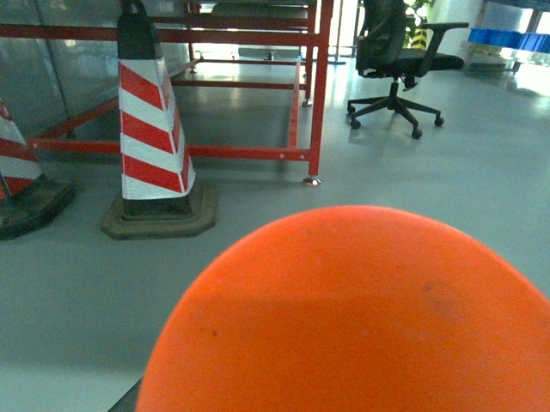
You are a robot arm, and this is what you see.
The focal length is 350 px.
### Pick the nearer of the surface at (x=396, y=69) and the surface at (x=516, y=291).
the surface at (x=516, y=291)

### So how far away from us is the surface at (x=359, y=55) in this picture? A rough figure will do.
208 centimetres

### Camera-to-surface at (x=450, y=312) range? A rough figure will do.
7 centimetres

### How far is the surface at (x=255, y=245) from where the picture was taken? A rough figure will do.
9 centimetres

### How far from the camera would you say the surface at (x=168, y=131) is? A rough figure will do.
105 centimetres

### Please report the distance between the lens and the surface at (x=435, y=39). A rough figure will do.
184 centimetres

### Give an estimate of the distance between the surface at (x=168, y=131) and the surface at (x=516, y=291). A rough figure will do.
109 centimetres

